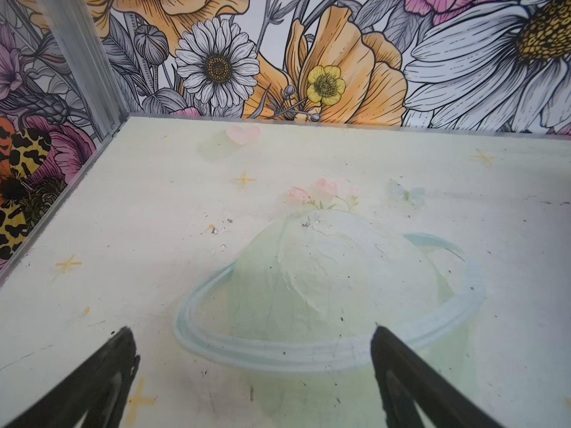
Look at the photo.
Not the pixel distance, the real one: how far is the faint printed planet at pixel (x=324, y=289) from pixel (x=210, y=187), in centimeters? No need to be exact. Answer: 17 cm
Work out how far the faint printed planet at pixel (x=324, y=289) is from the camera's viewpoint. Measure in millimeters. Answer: 228 mm
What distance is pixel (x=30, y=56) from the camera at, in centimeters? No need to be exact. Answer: 26 cm
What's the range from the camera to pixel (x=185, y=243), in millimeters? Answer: 243 mm
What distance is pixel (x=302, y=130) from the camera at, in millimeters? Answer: 381 mm
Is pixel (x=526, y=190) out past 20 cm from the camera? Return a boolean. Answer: true
